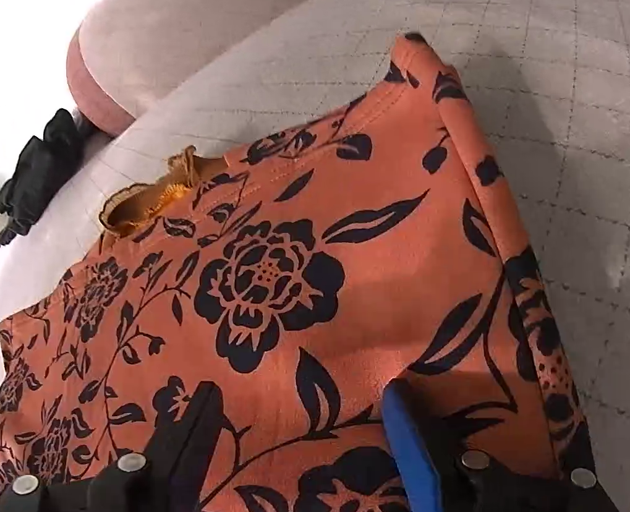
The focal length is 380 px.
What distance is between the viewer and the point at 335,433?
112 mm

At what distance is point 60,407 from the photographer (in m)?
0.22

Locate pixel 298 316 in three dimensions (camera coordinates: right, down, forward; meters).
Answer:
(-0.006, 0.024, 0.146)

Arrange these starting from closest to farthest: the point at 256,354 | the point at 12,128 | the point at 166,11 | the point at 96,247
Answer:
1. the point at 256,354
2. the point at 96,247
3. the point at 166,11
4. the point at 12,128

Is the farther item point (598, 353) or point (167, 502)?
point (598, 353)

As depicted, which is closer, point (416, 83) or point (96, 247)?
point (416, 83)

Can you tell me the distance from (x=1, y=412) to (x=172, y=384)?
269 mm

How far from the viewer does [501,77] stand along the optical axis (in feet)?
0.60

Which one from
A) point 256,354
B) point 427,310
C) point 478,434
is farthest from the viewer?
point 256,354

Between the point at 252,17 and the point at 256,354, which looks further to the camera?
the point at 252,17

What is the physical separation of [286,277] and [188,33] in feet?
1.61

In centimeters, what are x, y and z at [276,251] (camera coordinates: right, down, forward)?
(-1.7, -0.2, 17.0)

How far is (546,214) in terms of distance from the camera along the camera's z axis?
0.14 metres

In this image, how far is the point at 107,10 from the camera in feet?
1.50

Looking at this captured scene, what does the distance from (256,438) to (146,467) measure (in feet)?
0.20

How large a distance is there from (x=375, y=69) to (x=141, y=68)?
1.432ft

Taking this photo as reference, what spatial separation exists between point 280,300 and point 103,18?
61.1 centimetres

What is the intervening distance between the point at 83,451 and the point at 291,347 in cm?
15.1

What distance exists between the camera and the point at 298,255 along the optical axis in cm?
16.3

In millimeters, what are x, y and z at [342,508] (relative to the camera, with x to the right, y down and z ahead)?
(9, 74, 95)

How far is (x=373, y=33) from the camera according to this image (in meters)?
0.27

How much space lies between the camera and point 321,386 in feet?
0.41

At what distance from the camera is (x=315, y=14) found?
363 millimetres
